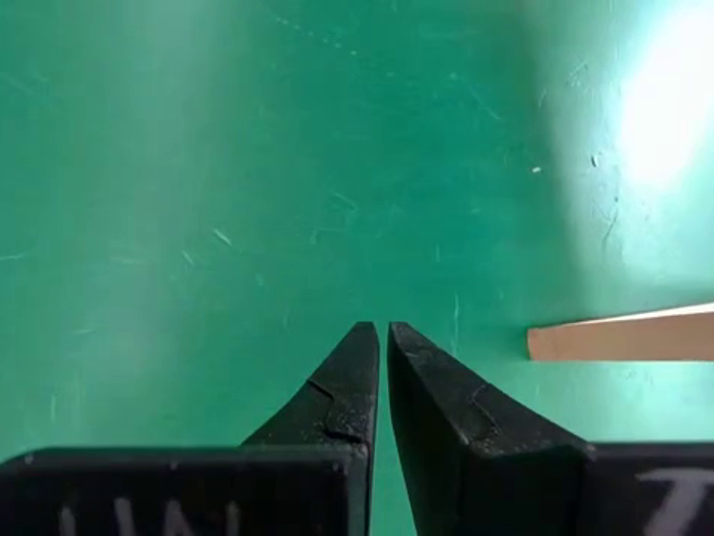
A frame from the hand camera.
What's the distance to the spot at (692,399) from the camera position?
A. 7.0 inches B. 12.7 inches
B

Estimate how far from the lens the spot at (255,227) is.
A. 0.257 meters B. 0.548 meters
A

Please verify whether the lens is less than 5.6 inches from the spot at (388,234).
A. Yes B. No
B

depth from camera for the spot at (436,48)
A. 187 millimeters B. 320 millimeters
B

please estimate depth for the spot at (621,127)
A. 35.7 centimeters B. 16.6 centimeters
A

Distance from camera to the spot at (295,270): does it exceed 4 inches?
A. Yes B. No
A

